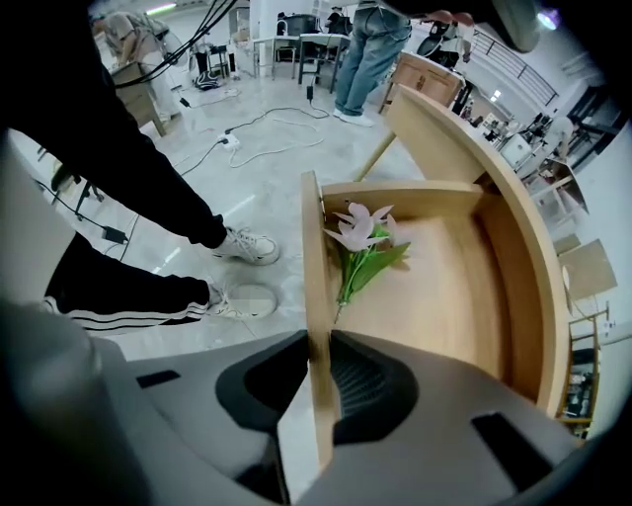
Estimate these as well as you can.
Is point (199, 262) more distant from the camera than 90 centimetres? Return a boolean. false
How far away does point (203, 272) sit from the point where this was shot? about 43.7 centimetres
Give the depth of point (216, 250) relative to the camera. about 39.7 centimetres
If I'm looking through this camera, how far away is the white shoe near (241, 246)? about 40.2 centimetres
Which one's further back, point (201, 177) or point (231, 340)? point (201, 177)
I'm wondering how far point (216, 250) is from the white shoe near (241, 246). about 8.4 centimetres
